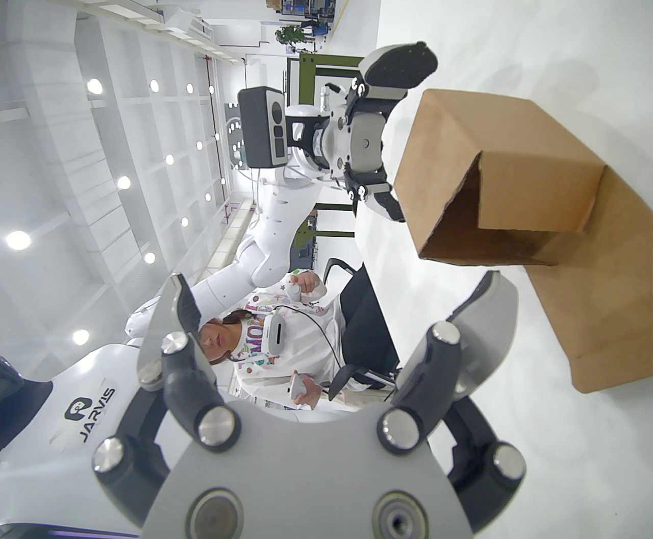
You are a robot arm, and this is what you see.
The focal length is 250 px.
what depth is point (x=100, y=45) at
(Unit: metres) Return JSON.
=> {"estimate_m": 3.750}
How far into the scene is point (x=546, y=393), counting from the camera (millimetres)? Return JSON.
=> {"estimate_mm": 151}
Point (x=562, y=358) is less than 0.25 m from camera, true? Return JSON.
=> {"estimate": true}
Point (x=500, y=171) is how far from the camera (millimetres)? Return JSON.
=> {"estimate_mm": 113}
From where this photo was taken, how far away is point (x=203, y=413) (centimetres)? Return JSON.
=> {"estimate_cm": 6.0}
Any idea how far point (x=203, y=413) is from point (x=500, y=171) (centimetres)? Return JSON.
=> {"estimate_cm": 15.2}
